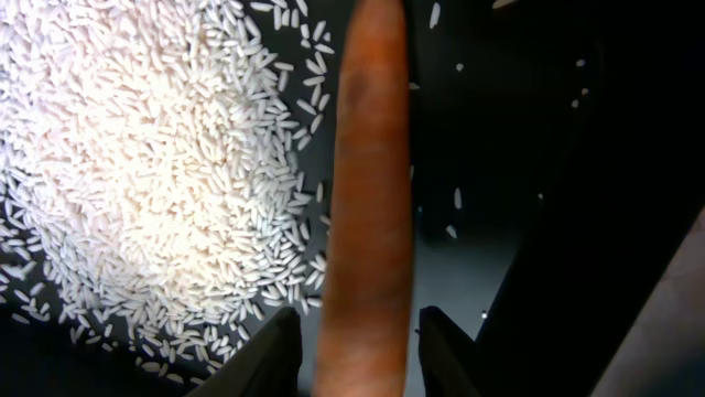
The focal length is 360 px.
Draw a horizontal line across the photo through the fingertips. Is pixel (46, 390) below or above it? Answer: Pixel (46, 390) appears below the fingertips in the photo.
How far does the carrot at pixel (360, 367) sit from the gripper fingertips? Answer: About 1.2 centimetres straight-line.
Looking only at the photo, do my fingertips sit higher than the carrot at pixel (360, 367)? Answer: Yes.
